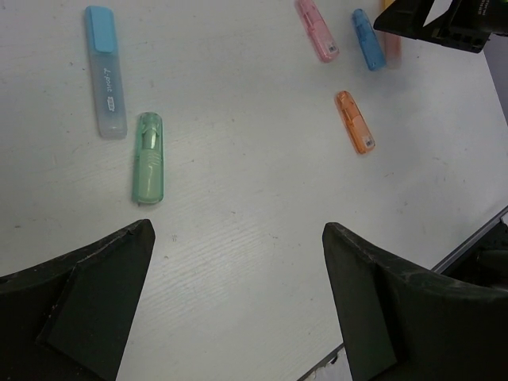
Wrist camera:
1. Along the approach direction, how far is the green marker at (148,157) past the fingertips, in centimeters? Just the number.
12.3
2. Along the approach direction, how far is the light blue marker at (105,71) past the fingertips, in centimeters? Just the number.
17.3
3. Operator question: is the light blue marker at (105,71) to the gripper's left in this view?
yes
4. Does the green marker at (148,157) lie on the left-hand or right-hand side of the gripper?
left
